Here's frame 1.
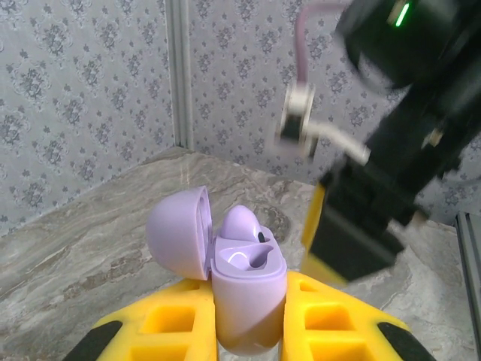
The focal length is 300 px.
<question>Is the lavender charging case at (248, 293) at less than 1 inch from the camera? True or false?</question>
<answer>False</answer>
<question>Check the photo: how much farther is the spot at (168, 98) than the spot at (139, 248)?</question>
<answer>Around 13.0 inches</answer>
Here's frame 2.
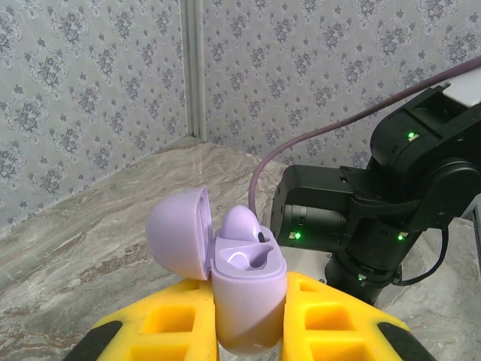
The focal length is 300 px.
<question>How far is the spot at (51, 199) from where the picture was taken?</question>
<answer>Around 22.8 inches</answer>
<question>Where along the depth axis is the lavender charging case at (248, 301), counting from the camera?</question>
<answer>Around 2.7 inches</answer>
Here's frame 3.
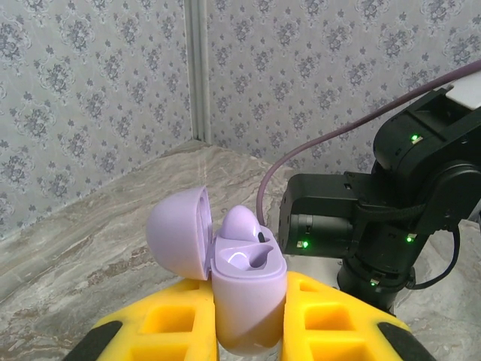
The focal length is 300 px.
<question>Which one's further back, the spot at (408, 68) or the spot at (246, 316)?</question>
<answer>The spot at (408, 68)</answer>
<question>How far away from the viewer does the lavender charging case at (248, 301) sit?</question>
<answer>Around 2.6 inches</answer>
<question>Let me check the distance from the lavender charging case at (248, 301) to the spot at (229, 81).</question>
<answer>Around 31.8 inches</answer>
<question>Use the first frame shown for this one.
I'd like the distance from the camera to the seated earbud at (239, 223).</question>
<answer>Around 3.3 inches</answer>
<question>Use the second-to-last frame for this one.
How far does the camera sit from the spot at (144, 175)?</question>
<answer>Around 26.3 inches</answer>
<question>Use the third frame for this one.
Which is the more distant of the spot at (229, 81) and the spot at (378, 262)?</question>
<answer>The spot at (229, 81)</answer>
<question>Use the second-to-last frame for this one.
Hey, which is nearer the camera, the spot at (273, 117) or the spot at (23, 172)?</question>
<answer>The spot at (23, 172)</answer>
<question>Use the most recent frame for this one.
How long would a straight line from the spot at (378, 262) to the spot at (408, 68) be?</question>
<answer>Around 20.2 inches</answer>
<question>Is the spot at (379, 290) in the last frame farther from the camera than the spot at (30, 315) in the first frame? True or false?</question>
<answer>False</answer>
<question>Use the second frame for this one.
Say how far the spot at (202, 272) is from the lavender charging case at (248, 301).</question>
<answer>Around 0.5 inches</answer>
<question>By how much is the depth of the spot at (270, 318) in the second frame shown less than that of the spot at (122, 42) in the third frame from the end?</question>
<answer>22.4 inches</answer>
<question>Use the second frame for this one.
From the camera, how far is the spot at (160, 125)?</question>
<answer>Around 31.4 inches</answer>
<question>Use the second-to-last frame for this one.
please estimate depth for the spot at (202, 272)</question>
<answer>Around 2.9 inches</answer>
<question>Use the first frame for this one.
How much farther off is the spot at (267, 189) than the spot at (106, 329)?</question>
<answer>Around 24.4 inches</answer>
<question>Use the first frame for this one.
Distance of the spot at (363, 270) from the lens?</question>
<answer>Around 7.5 inches</answer>
